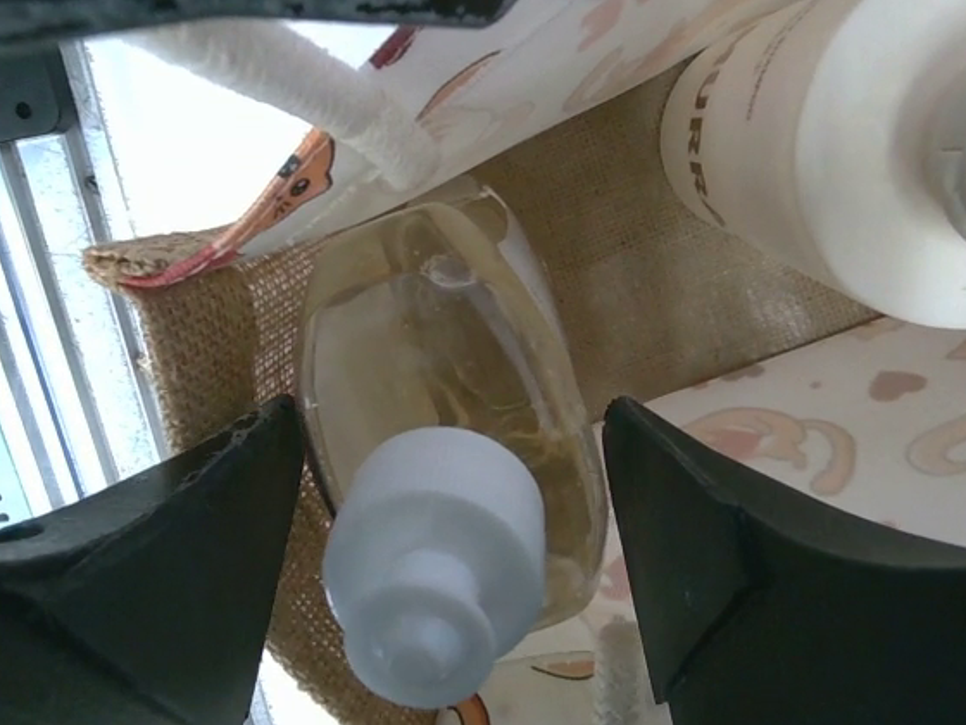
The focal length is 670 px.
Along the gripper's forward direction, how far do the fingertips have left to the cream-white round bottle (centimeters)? 1.5
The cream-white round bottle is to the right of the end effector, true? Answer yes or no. yes
